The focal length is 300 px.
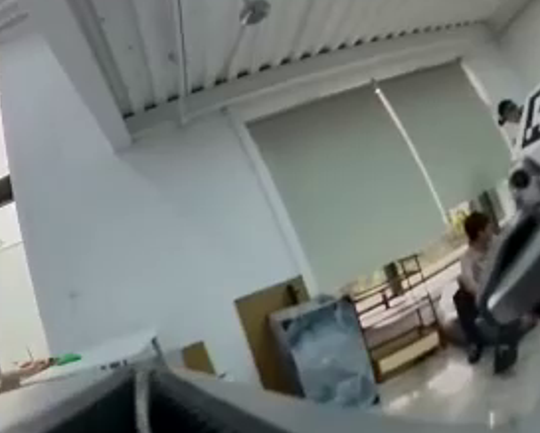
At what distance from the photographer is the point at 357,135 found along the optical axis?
3.35 meters

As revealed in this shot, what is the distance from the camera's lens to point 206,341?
2.39 m

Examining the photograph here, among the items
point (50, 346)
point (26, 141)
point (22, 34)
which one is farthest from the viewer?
point (22, 34)

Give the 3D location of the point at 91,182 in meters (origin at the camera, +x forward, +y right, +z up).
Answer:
(2.403, -1.599, 0.332)

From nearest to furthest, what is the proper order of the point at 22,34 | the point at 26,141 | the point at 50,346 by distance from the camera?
1. the point at 50,346
2. the point at 26,141
3. the point at 22,34

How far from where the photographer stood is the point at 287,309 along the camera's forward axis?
2.43 m

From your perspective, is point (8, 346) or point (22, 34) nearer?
point (8, 346)

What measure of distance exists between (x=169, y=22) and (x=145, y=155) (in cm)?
122.5

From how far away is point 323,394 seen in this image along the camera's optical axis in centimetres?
201.4

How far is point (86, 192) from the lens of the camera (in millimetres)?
2370

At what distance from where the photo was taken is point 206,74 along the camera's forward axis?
260.7 cm

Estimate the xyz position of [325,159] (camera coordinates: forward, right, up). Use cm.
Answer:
(316.8, 56.3, 56.5)

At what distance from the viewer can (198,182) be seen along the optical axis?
2.68 metres

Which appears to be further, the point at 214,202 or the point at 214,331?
the point at 214,202

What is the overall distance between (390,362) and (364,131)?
7.384 ft

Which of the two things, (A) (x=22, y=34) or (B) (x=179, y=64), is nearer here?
(B) (x=179, y=64)

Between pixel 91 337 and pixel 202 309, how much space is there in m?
1.00

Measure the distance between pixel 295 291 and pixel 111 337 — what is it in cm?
161.0

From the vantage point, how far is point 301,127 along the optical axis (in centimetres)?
318.4

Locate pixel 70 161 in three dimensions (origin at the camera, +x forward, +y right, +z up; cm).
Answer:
(238.7, -185.3, 56.8)

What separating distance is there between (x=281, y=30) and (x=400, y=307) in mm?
2699

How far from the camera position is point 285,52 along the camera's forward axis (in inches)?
114.21

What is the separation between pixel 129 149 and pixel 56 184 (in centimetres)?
80.8
